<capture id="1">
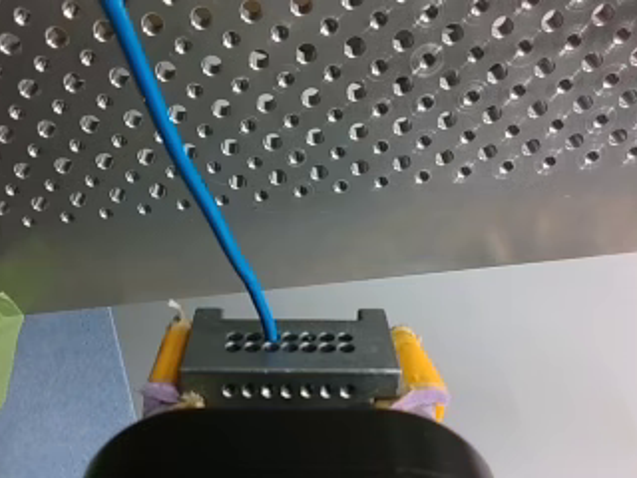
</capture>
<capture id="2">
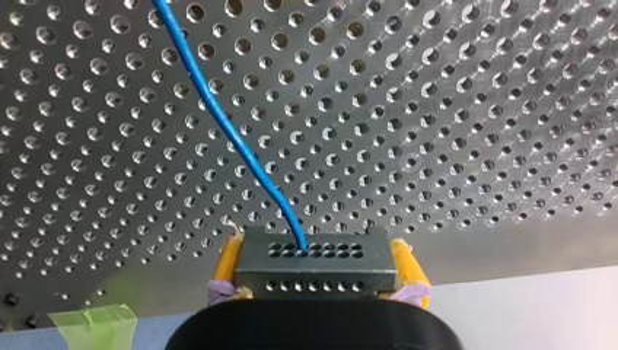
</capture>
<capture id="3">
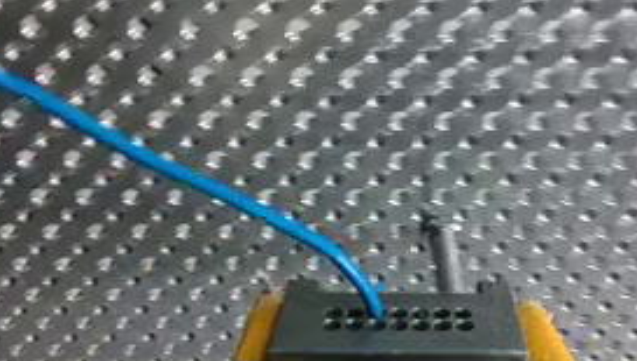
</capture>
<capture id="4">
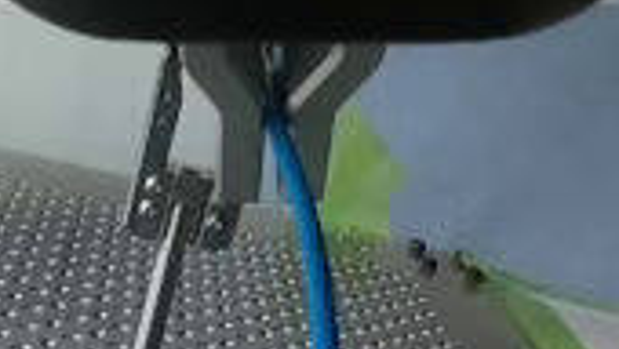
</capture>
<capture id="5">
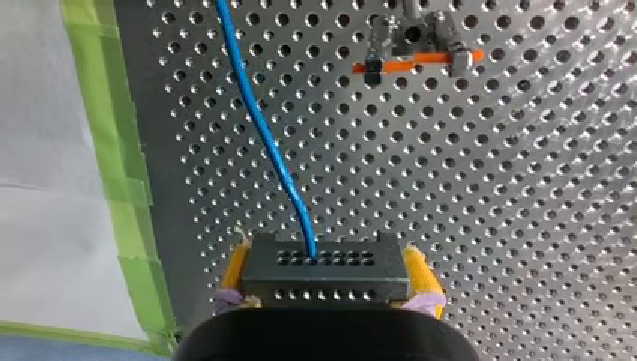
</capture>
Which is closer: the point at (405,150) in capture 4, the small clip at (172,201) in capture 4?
small clip at (172,201) in capture 4
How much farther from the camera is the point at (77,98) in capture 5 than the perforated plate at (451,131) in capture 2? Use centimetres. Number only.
9
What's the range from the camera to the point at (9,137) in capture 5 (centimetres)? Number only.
40
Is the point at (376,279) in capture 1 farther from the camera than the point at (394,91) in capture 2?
yes
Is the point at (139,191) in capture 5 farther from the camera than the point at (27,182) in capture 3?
yes
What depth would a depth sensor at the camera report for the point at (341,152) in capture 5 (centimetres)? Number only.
35
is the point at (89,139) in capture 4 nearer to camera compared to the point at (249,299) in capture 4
no
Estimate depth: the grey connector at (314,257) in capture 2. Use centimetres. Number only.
11
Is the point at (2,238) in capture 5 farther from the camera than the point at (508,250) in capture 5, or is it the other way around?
point at (2,238) in capture 5
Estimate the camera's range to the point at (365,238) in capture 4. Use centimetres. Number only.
74
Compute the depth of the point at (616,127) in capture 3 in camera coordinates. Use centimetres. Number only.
29
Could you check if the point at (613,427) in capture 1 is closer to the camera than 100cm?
yes
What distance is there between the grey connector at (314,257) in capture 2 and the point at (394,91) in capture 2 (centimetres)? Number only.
18
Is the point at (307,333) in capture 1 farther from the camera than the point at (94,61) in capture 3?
no
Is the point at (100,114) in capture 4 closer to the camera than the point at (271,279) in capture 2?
no
